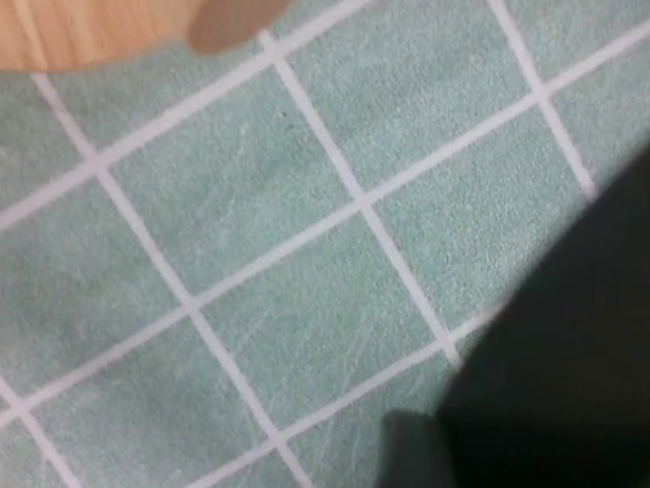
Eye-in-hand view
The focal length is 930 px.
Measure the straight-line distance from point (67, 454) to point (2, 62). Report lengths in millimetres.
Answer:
88
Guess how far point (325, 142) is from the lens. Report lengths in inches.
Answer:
8.2
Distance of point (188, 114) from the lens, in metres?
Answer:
0.205
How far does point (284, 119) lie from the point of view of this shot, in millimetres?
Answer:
206
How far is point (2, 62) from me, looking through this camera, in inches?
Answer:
7.3
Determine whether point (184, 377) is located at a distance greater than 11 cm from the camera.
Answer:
yep
